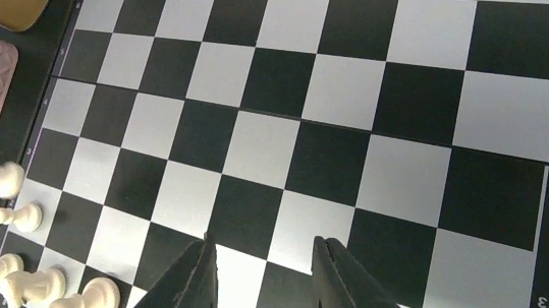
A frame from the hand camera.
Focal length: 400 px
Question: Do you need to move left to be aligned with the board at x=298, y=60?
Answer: No

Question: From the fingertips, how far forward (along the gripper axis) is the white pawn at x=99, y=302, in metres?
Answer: 0.057 metres

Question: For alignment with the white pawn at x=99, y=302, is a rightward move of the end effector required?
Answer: No

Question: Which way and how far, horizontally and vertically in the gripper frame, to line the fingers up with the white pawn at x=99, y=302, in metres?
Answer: Left by 0.076 metres; down by 0.085 metres

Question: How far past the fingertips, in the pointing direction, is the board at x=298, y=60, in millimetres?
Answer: 111 millimetres

